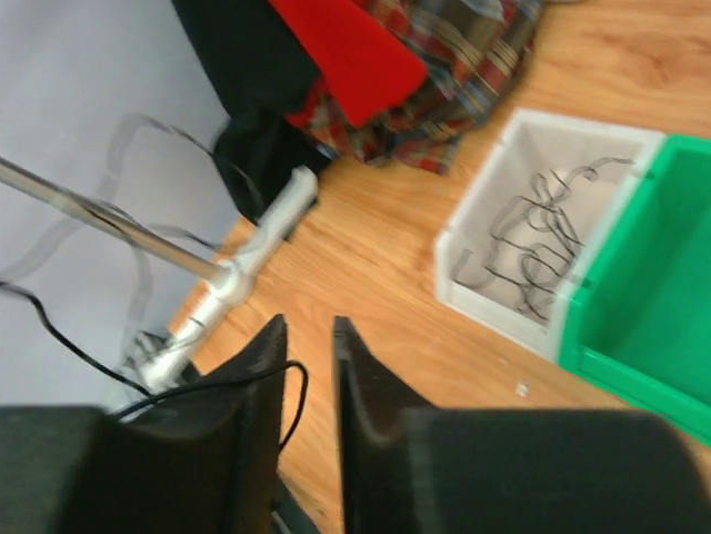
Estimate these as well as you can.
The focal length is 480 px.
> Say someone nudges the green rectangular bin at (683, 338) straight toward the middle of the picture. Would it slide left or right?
Left.
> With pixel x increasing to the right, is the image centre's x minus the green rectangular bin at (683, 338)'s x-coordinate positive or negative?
Negative.
